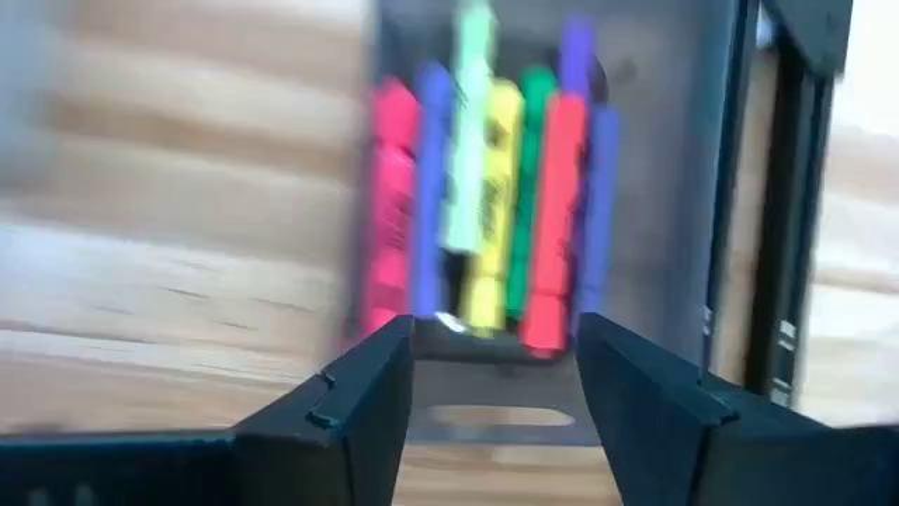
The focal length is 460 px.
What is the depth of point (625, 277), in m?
0.252
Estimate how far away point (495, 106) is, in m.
0.216
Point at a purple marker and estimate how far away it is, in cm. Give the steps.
Pixel: (436, 79)
Endpoints: (429, 317), (436, 64)
Span in the image = √((436 − 429)² + (317 − 64)²) = 253 px
Actual span ≈ 11.9 cm
Distance from the camera = focal length × actual span / span in the image = 460 × 11.9 / 253 = 21.6 cm
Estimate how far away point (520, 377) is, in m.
0.244
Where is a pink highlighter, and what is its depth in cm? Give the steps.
Pixel: (385, 302)
Endpoints: (371, 207), (410, 209)
Span in the image = √((410 − 371)² + (209 − 207)²) = 39 px
Actual span ≈ 1.8 cm
Distance from the camera = focal length × actual span / span in the image = 460 × 1.8 / 39 = 21.2 cm
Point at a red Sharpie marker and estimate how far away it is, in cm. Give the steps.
Pixel: (544, 325)
Endpoints: (542, 355), (565, 93)
Span in the image = √((565 − 542)² + (355 − 93)²) = 263 px
Actual span ≈ 12.1 cm
Distance from the camera = focal length × actual span / span in the image = 460 × 12.1 / 263 = 21.2 cm
